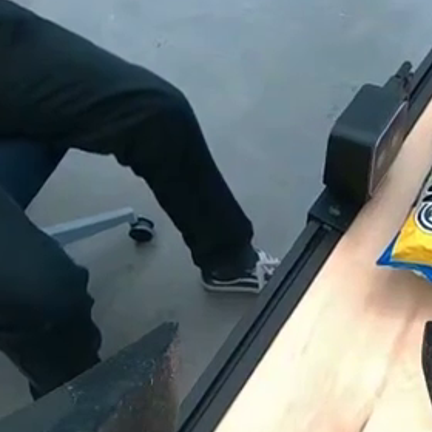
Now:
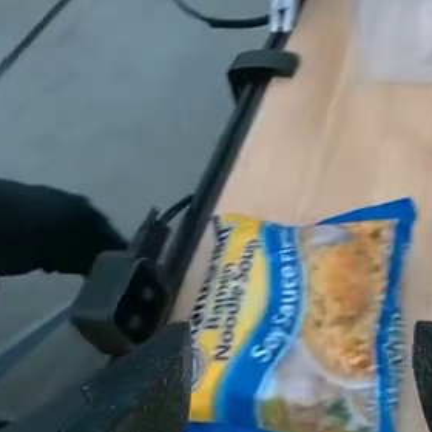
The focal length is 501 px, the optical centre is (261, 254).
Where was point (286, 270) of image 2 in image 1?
out of view
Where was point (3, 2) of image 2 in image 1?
out of view
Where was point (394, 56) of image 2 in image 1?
out of view
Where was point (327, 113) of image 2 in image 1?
out of view
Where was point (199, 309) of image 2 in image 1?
out of view
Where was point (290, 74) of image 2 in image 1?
out of view
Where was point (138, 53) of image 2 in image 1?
out of view
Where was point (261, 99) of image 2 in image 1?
out of view
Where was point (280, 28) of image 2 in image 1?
out of view
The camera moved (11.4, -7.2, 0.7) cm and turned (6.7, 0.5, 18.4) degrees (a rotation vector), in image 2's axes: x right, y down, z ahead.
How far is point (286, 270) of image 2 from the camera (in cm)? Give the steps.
Same point in image 1: out of view, so can't triangulate
Depth by eye ~ 25.4 cm
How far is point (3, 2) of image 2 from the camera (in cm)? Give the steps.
Same point in image 1: out of view, so can't triangulate
Depth by eye ~ 266.4 cm
